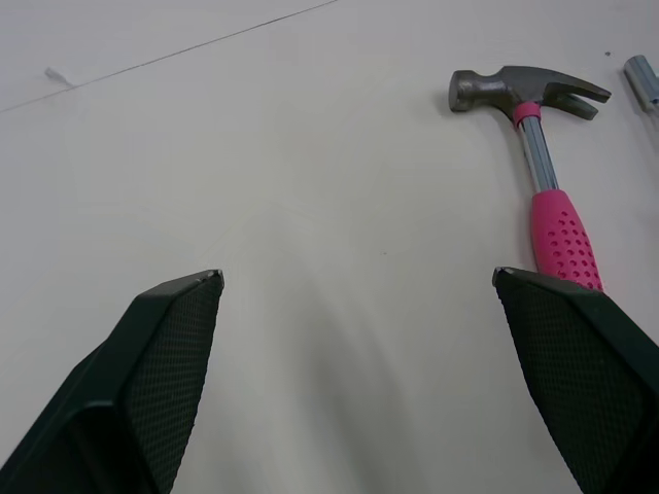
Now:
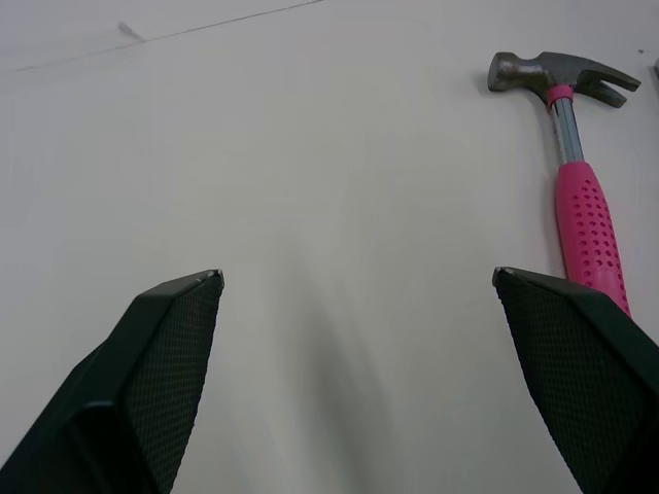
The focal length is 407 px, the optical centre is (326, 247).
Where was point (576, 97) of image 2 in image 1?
[543, 112]
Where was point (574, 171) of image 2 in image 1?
[549, 200]
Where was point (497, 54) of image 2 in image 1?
[456, 72]
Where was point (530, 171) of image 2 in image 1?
[502, 201]
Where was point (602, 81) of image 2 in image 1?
[570, 94]
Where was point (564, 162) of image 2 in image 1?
[538, 189]
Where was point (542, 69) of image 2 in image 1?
[504, 86]
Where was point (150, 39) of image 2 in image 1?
[83, 83]
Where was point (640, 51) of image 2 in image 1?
[608, 54]
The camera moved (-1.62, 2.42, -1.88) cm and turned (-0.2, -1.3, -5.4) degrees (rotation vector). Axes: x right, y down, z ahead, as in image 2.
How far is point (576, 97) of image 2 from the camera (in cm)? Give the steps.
Match in image 1: (543, 112)
Lens distortion: small
Without the rotation = (543, 112) rotated by (0.2, 1.3, 5.4) degrees = (567, 130)
Disparity in y = 130 - 97 = 33 px
Pixels from centre = 130 - 247 = -117 px
Depth = (focal length * move down - pixels from centre * move ahead) / disparity = (407 * 2.42 - (-117) * (-1.88)) / 33 = (984.94 - 219.96) / 33 = 764.98 / 33 = 23.2 cm
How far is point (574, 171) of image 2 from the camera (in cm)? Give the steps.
Match in image 1: (549, 200)
Lens distortion: small
Without the rotation = (549, 200) rotated by (0.2, 1.3, 5.4) degrees = (565, 220)
Disparity in y = 220 - 171 = 49 px
Pixels from centre = 220 - 247 = -27 px
Depth = (focal length * move down - pixels from centre * move ahead) / disparity = (407 * 2.42 - (-27) * (-1.88)) / 49 = (984.94 - 50.76) / 49 = 934.18 / 49 = 19.1 cm
